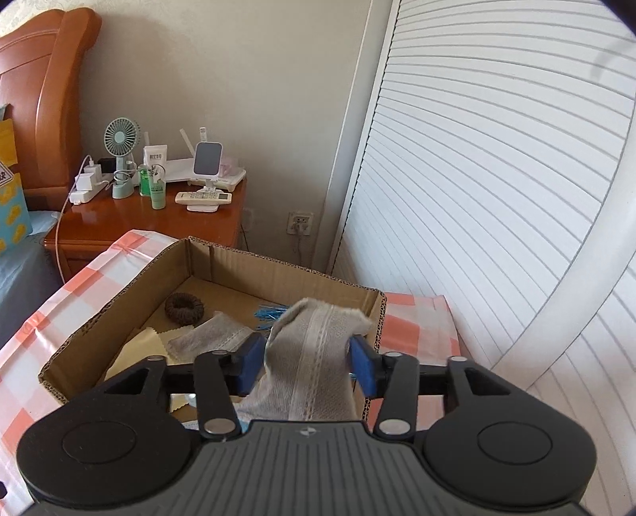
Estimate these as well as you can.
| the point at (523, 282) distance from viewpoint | 29 cm |
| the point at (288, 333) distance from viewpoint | 14 cm |
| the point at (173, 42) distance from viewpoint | 59 cm |
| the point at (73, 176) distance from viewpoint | 61 cm |
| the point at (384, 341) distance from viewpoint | 35 cm |
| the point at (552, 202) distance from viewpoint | 24 cm |
